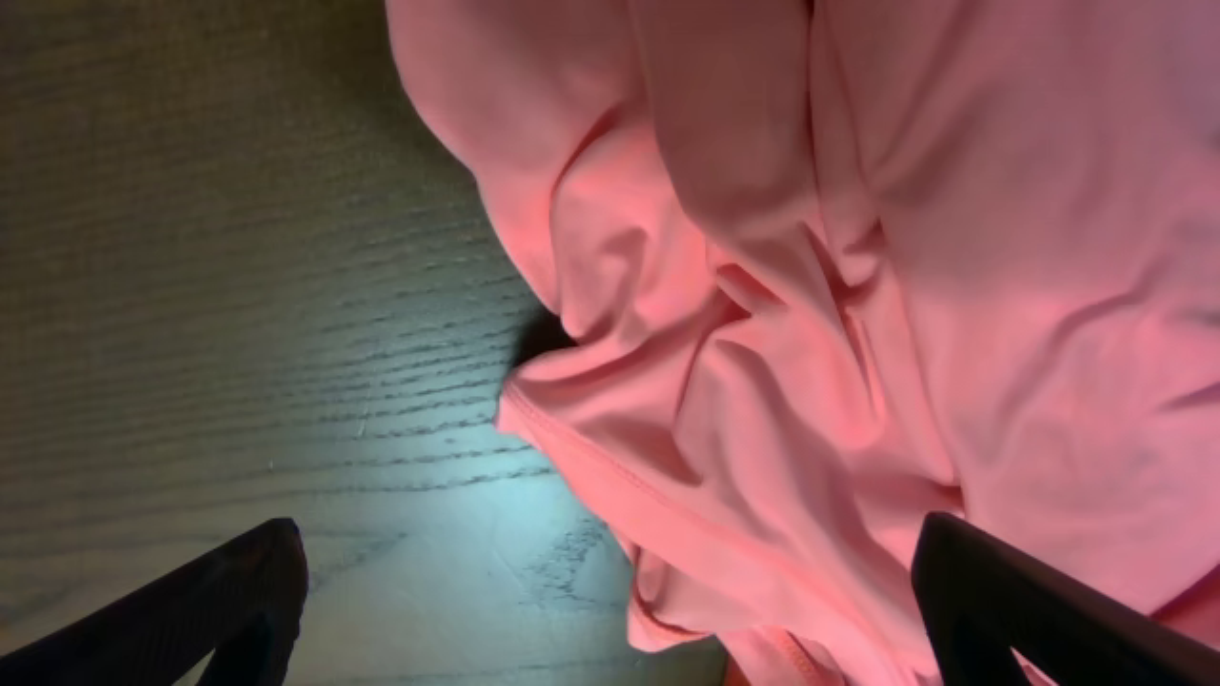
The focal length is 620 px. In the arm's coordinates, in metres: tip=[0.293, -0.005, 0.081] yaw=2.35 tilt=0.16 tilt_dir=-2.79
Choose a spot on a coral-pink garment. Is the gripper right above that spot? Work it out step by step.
Coral-pink garment: at (853, 206)
Going straight down, the gripper lands at: (587, 404)
Error right in the image ~ 0.063 m
Error up in the image ~ 0.051 m
Image right, in the arm's axes = (cos(yaw), sin(yaw)) = (cos(2.35), sin(2.35)) = (-0.703, 0.711)
Image up, in the arm's axes = (-sin(yaw), cos(yaw)) = (-0.711, -0.703)
Move = error right * image right + error up * image up = 0.063 * (-0.703, 0.711) + 0.051 * (-0.711, -0.703) = (-0.081, 0.009) m
New position = tip + move = (0.293, -0.005) + (-0.081, 0.009) = (0.212, 0.004) m
Length of the move = sqrt((-0.081)**2 + 0.009**2) = 0.081 m
Lined up (within 0.02 m)? 0.081 >= 0.02, so no
